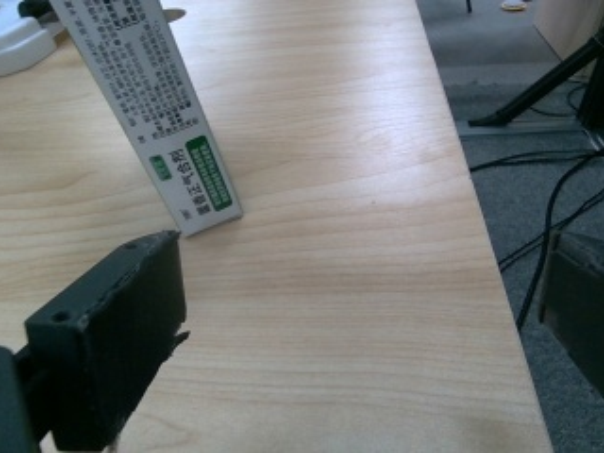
Operator: How far from the camera would you say the carton located at 151,104 is? A rough figure will do. Don't use digits.
Robot: Fourteen centimetres
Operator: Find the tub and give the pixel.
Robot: Not in this picture
